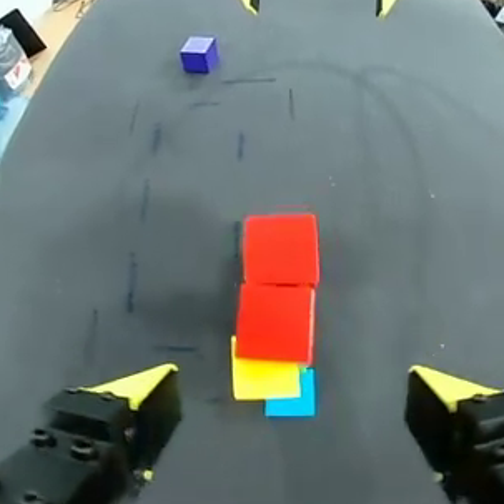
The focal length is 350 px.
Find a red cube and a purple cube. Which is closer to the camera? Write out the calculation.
Red cube: pixel (281, 243), depth ≈ 14.5 cm
Purple cube: pixel (200, 50), depth ≈ 31.9 cm
Comparison: 14.5 < 31.9
Closer: red cube
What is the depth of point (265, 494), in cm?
20.2
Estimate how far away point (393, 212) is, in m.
0.286
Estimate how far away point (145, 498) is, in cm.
19.4
